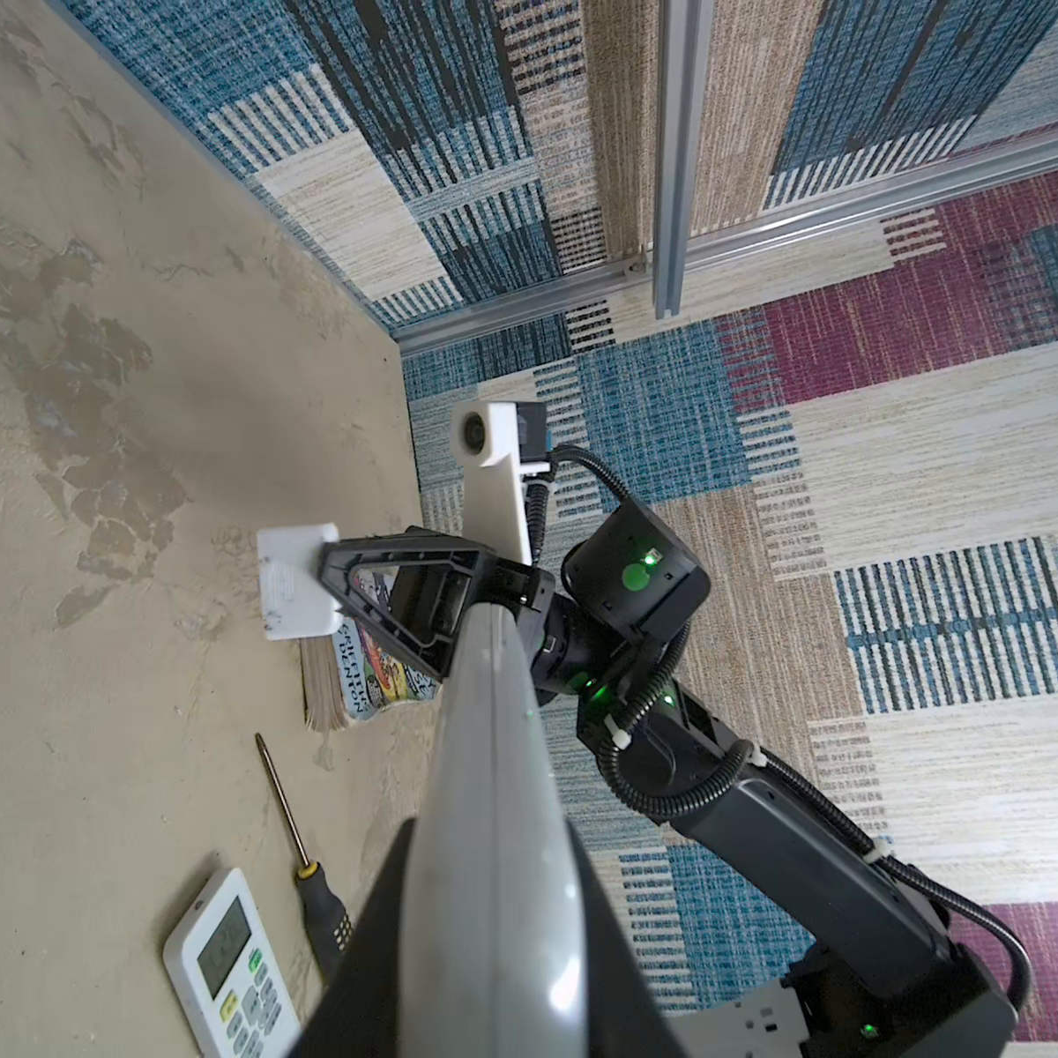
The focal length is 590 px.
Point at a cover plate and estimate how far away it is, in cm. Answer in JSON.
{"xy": [295, 583], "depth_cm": 26.4}
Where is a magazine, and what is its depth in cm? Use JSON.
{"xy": [372, 679], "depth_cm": 51.7}
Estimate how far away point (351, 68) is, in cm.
47.8
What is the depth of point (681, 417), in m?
0.792
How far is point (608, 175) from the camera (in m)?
0.651
